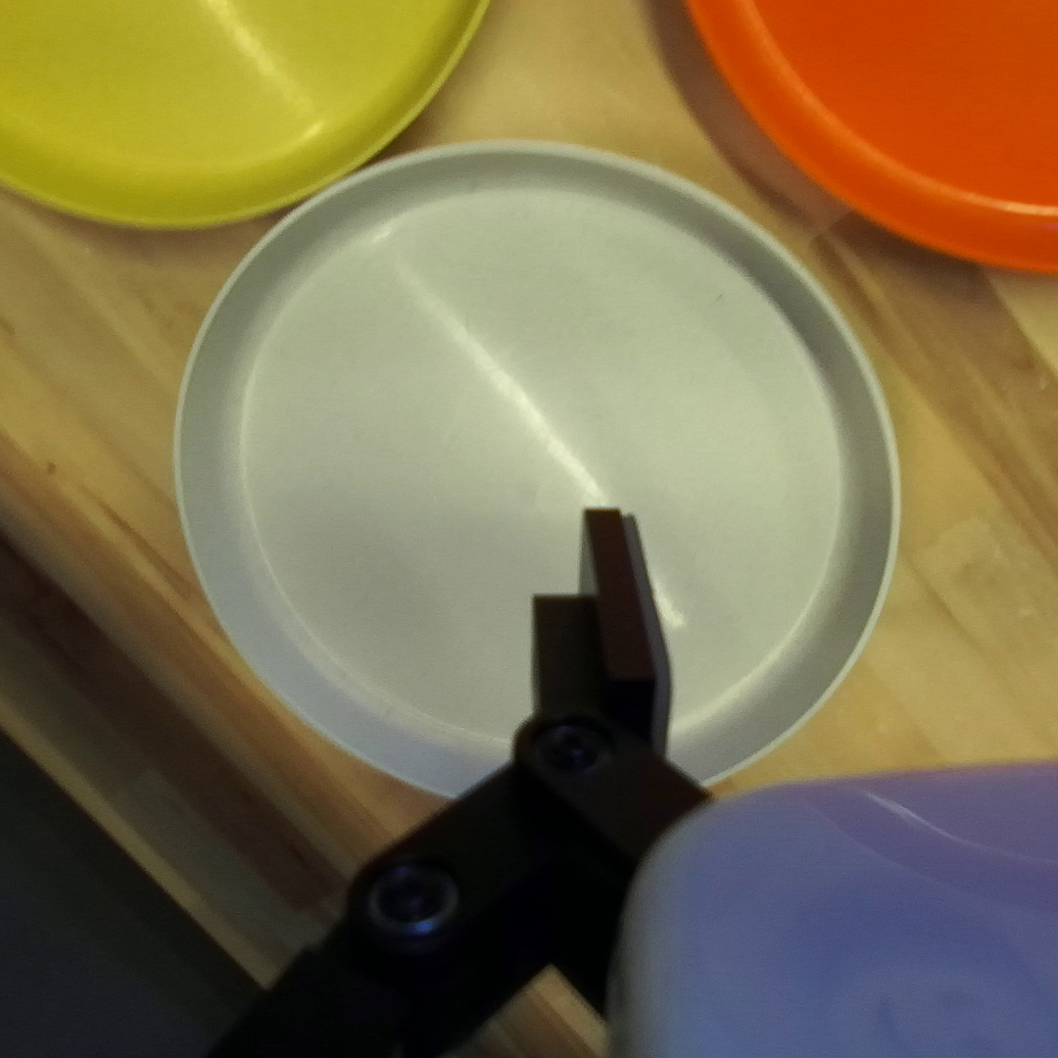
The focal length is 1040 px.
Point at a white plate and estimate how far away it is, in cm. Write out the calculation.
Location: (502, 433)
Edges: (177, 483), (896, 448)
Size in the image = √((896 - 177)² + (483 - 448)²) = 720 px
True size ≈ 24.8 cm
Depth = focal length × true size / size in the image = 1040 × 24.8 / 720 = 35.8 cm
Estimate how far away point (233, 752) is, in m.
0.453
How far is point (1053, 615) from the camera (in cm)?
35.8
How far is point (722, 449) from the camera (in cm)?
35.6
